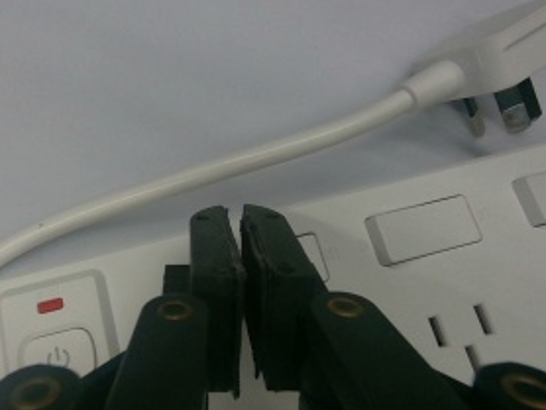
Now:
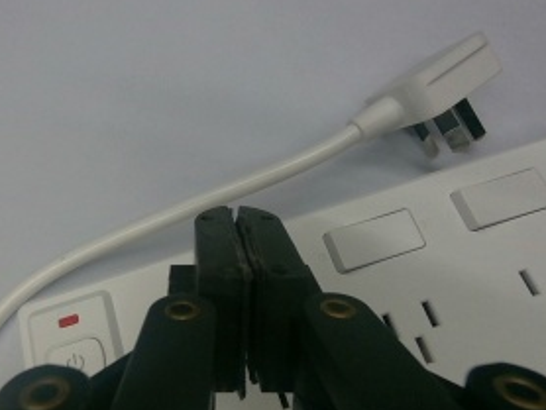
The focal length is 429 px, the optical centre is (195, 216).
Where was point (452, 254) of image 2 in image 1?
[511, 251]
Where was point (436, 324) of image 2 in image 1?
[490, 332]
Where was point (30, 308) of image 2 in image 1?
[1, 287]
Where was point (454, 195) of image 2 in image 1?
[517, 182]
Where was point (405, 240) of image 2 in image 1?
[459, 232]
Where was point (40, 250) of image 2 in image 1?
[12, 211]
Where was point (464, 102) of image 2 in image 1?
[530, 76]
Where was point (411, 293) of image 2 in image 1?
[462, 294]
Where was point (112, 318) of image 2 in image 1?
[106, 304]
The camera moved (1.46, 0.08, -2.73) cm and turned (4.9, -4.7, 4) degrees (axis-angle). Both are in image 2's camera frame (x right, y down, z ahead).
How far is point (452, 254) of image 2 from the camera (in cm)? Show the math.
Same point in image 1: (511, 251)
Lens distortion: small
Without the rotation = (511, 251) rotated by (-4.9, 4.7, -4) degrees = (575, 267)
Shift in x = 575 - 452 = 123 px
Pixels from centre = 575 - 195 = 380 px
Depth = (focal length * move right - pixels from centre * move ahead) / shift = (429 * 1.46 - 380 * (-2.73)) / 123 = (626.34 - (-1037.4)) / 123 = 1663.74 / 123 = 13.5 cm
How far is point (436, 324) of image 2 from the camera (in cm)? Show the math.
Same point in image 1: (490, 332)
Lens distortion: small
Without the rotation = (490, 332) rotated by (-4.9, 4.7, -4) degrees = (564, 357)
Shift in x = 564 - 436 = 128 px
Pixels from centre = 564 - 195 = 369 px
Depth = (focal length * move right - pixels from centre * move ahead) / shift = (429 * 1.46 - 369 * (-2.73)) / 128 = (626.34 - (-1007.37)) / 128 = 1633.71 / 128 = 12.8 cm
